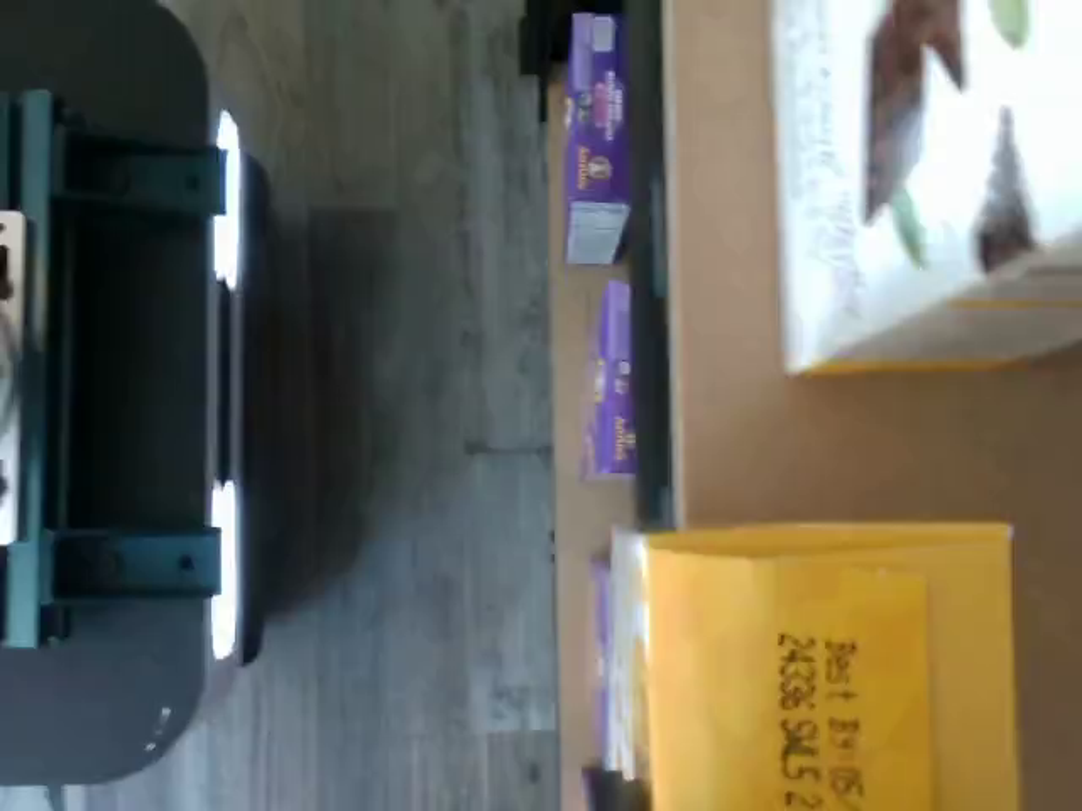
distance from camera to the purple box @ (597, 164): 75 cm
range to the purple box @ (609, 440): 74 cm
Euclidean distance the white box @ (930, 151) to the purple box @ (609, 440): 57 cm
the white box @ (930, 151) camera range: 17 cm
